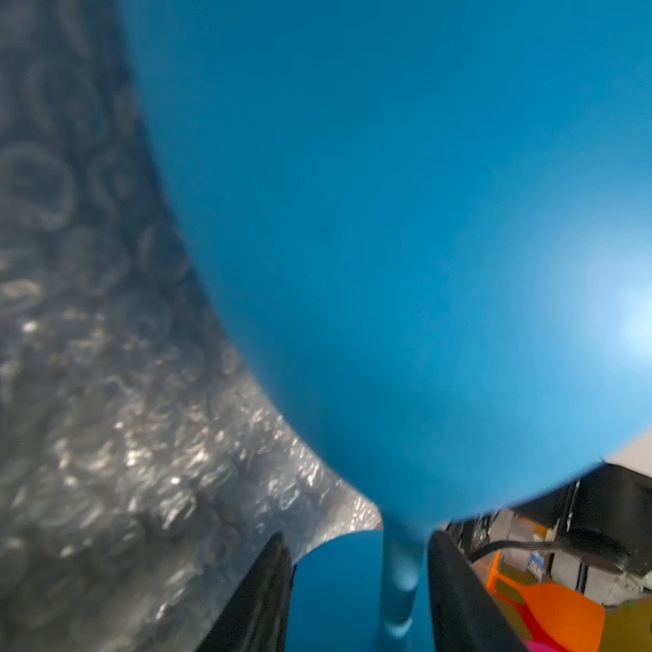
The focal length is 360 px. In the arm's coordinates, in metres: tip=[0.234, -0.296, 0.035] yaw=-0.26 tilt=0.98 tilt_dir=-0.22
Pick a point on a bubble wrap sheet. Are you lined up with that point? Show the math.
Bubble wrap sheet: at (76, 469)
Going straight down, the gripper lands at: (286, 487)
Error right in the picture ~ -0.042 m
Error up in the picture ~ 0.042 m
Picture right, in the arm's axes = (cos(yaw), sin(yaw)) = (cos(-0.26), sin(-0.26)) = (0.966, -0.257)
Picture up, in the arm's axes = (-sin(yaw), cos(yaw)) = (0.257, 0.966)
Move = error right * picture right + error up * picture up = -0.042 * (0.966, -0.257) + 0.042 * (0.257, 0.966) = (-0.030, 0.051) m
Target = tip + move = (0.234, -0.296) + (-0.030, 0.051) = (0.204, -0.245) m
Length of the move = sqrt((-0.030)**2 + 0.051**2) = 0.059 m
Lined up (within 0.02 m)? 0.059 >= 0.02, so no
